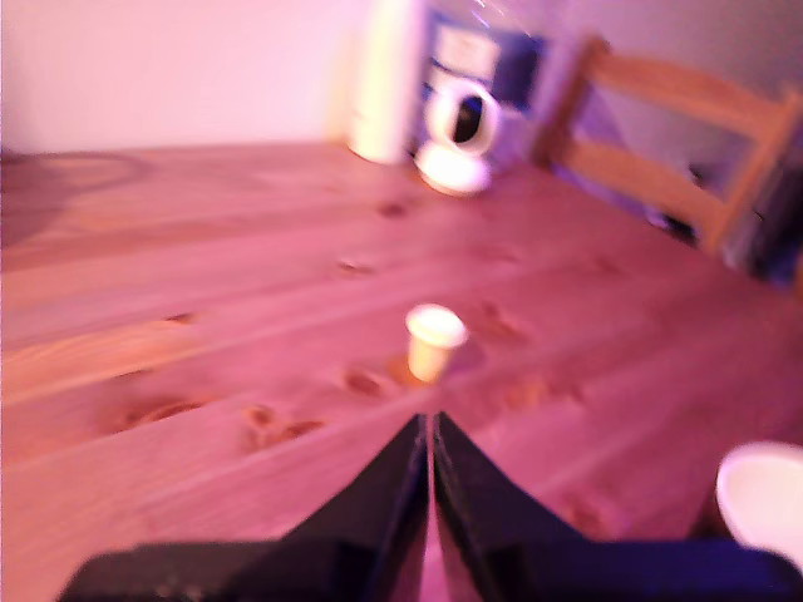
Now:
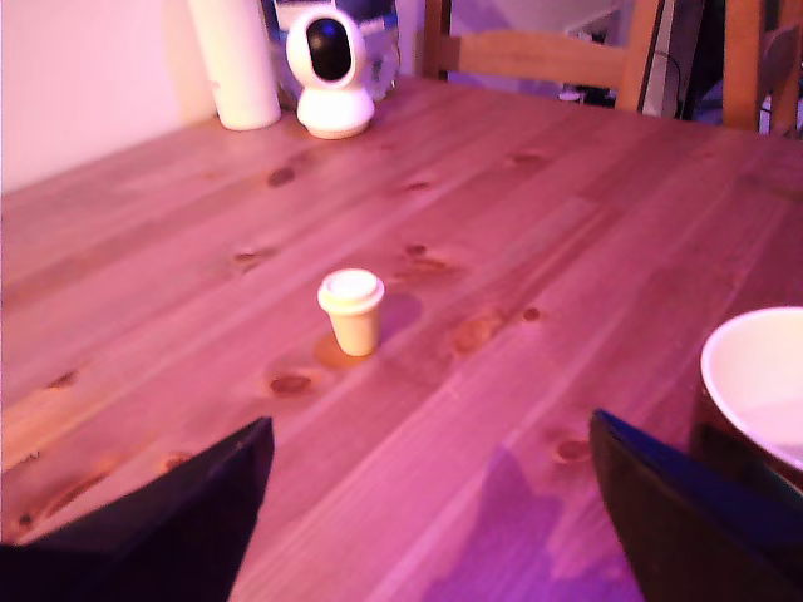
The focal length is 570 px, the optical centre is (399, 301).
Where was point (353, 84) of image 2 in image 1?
[481, 156]
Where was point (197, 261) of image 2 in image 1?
[307, 258]
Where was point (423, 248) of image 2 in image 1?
[498, 311]
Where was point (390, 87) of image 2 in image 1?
[509, 167]
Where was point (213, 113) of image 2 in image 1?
[342, 137]
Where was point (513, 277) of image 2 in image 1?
[570, 362]
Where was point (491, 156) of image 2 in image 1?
[576, 253]
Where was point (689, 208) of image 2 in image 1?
[740, 358]
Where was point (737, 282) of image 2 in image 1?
[763, 433]
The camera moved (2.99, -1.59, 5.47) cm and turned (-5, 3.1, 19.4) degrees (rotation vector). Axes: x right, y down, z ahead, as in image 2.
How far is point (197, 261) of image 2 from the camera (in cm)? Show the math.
Same point in image 1: (307, 258)
Lens distortion: small
With the camera's turn undone = (307, 258) rotated by (5, -3.1, -19.4) degrees = (257, 247)
Disparity in x = 257 − 197 = 60 px
Pixels from centre = 257 − 399 = -142 px
Depth = (focal length × move right − pixels from centre × move ahead) / disparity = (570 × 2.99 − (-142) × 5.47) / 60 = (1704.3 − (-776.74)) / 60 = 2481.04 / 60 = 41.4 cm
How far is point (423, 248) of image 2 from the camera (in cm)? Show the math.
Same point in image 1: (498, 311)
Lens distortion: small
With the camera's turn undone = (498, 311) rotated by (5, -3.1, -19.4) degrees = (457, 234)
Disparity in x = 457 − 423 = 34 px
Pixels from centre = 457 − 399 = 58 px
Depth = (focal length × move right − pixels from centre × move ahead) / disparity = (570 × 2.99 − 58 × 5.47) / 34 = (1704.3 − 317.26) / 34 = 1387.04 / 34 = 40.8 cm
